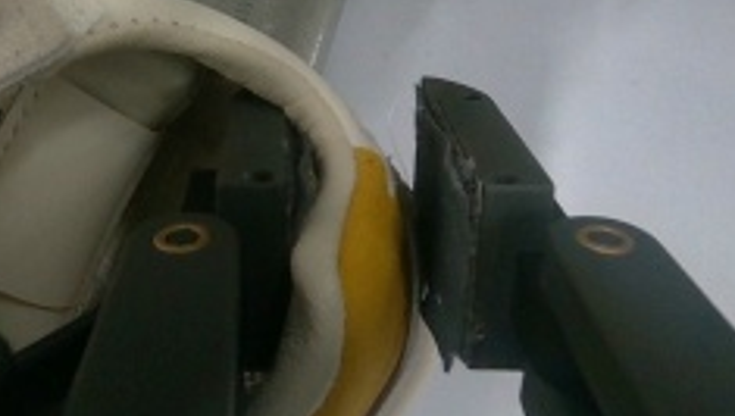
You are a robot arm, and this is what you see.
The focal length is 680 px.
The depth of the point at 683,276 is 7.2cm.
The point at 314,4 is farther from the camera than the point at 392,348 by 8.4cm.
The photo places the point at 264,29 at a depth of 17.5cm.
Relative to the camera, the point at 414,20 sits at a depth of 17.6cm.
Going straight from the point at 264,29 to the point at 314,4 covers 1.5cm.
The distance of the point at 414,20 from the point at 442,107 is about 8.6cm.
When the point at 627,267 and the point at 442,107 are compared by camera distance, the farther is the point at 442,107.
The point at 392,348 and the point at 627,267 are 3.2cm apart.
